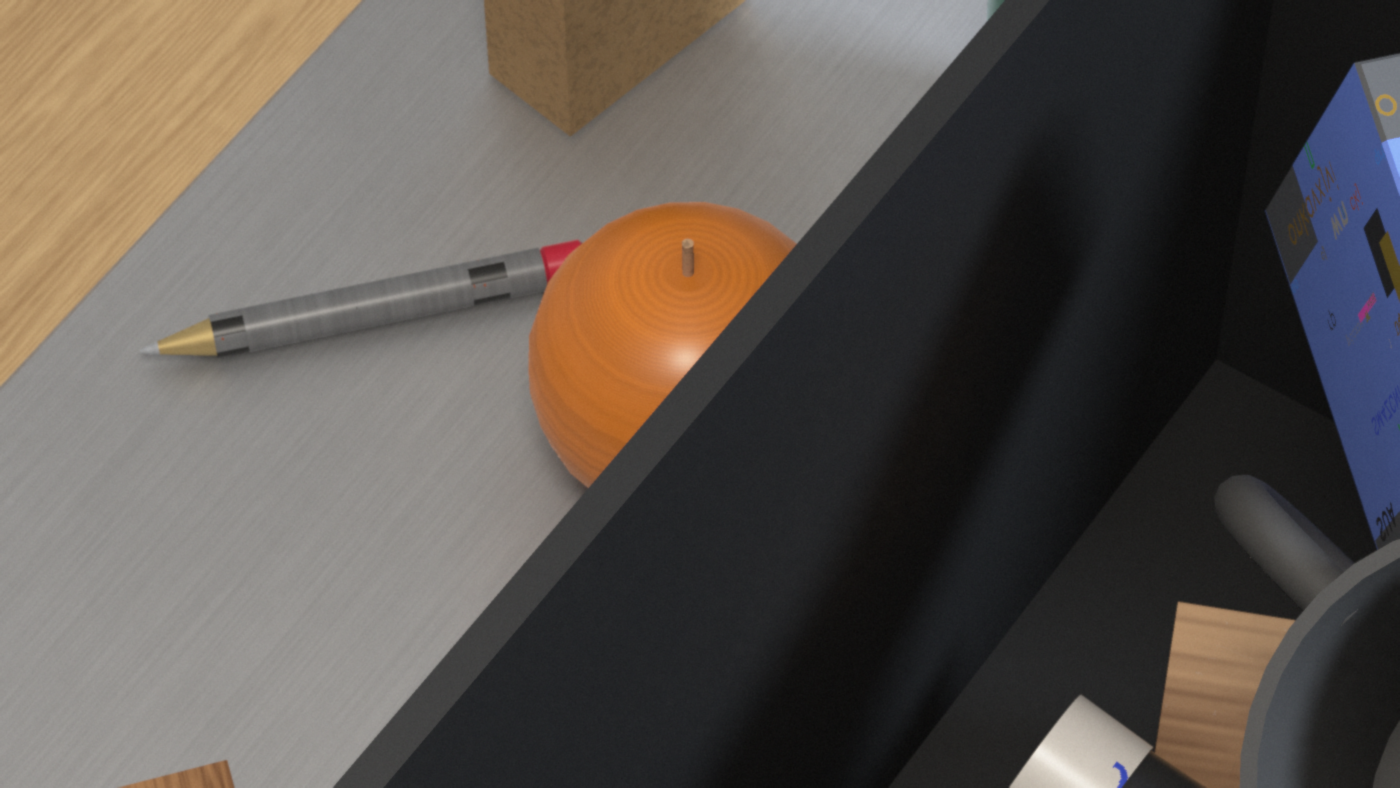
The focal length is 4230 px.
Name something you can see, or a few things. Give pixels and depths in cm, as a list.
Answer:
- pen [368, 304]: 96.9 cm

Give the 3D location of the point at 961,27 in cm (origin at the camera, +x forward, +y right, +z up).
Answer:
(102.9, 6.4, 8.9)

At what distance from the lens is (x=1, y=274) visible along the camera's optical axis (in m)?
1.83

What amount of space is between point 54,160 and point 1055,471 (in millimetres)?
1045

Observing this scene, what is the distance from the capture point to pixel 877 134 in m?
1.01

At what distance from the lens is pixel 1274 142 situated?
2.945ft

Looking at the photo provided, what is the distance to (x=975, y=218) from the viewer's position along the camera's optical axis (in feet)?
2.52

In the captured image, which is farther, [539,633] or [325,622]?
[325,622]

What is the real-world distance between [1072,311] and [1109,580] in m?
0.10

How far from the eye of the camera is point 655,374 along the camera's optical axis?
0.90 meters

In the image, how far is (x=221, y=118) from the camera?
1.88 metres

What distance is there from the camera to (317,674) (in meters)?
0.92

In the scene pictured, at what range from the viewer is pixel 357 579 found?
93.6 cm

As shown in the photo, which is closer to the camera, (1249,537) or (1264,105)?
(1249,537)

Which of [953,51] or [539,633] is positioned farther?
[953,51]

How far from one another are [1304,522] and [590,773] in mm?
140

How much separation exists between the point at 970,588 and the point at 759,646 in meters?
0.11

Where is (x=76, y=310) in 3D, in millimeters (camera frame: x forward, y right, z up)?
(980, -145, 19)
